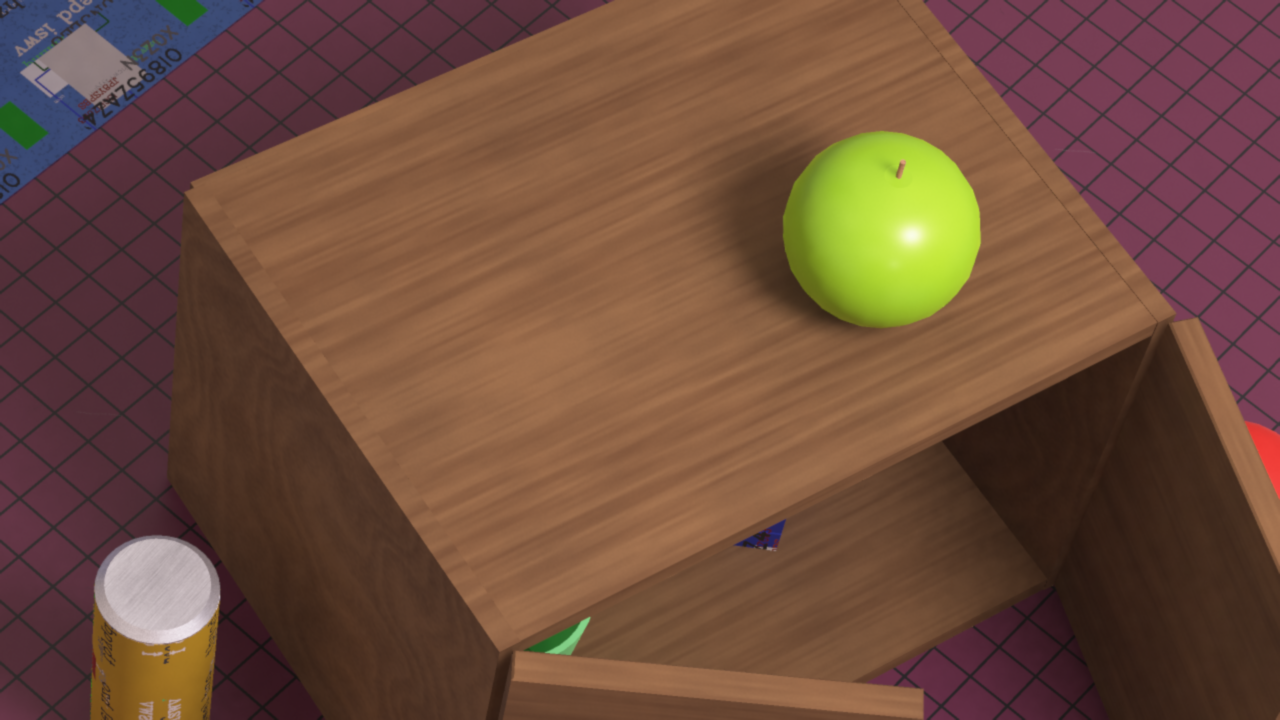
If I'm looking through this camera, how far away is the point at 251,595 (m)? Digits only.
1.82
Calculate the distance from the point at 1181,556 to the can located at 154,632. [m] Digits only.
0.45
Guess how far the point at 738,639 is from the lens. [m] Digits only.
1.84
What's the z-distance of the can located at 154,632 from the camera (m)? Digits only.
1.66
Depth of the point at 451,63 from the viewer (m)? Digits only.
2.02
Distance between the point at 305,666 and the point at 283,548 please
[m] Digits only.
0.07
